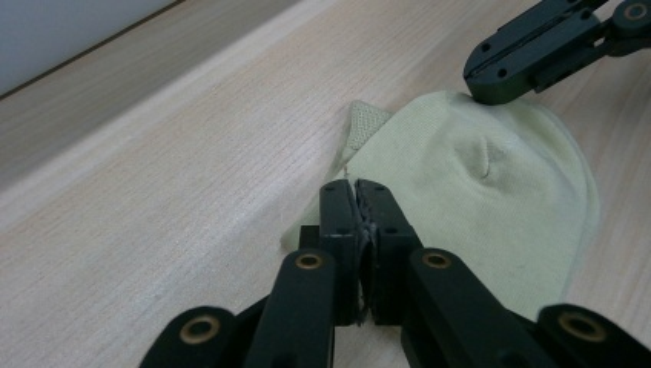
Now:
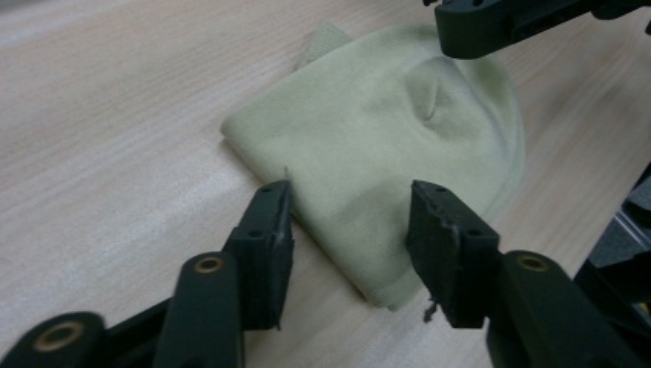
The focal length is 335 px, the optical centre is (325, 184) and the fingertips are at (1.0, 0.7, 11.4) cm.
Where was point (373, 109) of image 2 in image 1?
[427, 181]
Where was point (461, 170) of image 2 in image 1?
[537, 224]
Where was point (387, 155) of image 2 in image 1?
[454, 226]
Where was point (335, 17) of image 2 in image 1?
[364, 82]
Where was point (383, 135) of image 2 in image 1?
[443, 206]
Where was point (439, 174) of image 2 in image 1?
[516, 232]
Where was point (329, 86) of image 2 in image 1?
[378, 174]
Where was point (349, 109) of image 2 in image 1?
[402, 188]
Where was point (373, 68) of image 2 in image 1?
[417, 140]
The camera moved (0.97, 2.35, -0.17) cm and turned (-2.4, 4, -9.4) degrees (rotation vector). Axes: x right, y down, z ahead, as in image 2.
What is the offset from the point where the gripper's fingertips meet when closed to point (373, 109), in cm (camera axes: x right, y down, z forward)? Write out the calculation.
Match in image 1: (427, 181)
Lens distortion: small
With the camera's turn undone = (427, 181) rotated by (2.4, -4, 9.4) degrees = (402, 182)
Shift in y = 182 − 109 = 73 px
Pixels from centre = 182 − 184 = -2 px
Depth = (focal length × move down − pixels from centre × move ahead) / shift = (335 × 2.35 − (-2) × (-0.17)) / 73 = (787.25 − 0.34) / 73 = 786.91 / 73 = 10.8 cm
Right of the camera = (x − centre x) × depth / focal length = (373 − 325) × 10.8 / 335 = 1.5 cm
Down from the camera = (y − centre y) × depth / focal length = (109 − 184) × 10.8 / 335 = -2.4 cm
From the fingertips = (right, down, depth) − fingertips = (1.5, -2.4, 10.8) − (1.0, 0.7, 11.4) = (0.5, -3.1, -0.6) cm
Is that point where the fingertips would close? no
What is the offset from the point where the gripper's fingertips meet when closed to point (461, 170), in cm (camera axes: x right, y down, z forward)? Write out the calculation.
Match in image 1: (537, 224)
Lens distortion: small
With the camera's turn undone = (537, 224) rotated by (2.4, -4, 9.4) degrees = (497, 239)
Shift in y = 239 − 170 = 69 px
Pixels from centre = 239 − 184 = 55 px
Depth = (focal length × move down − pixels from centre × move ahead) / shift = (335 × 2.35 − 55 × (-0.17)) / 69 = (787.25 − (-9.35)) / 69 = 796.6 / 69 = 11.5 cm
Right of the camera = (x − centre x) × depth / focal length = (461 − 325) × 11.5 / 335 = 4.7 cm
Down from the camera = (y − centre y) × depth / focal length = (170 − 184) × 11.5 / 335 = -0.5 cm
From the fingertips = (right, down, depth) − fingertips = (4.7, -0.5, 11.5) − (1.0, 0.7, 11.4) = (3.7, -1.2, 0.1) cm
Is that point where the fingertips would close? maybe
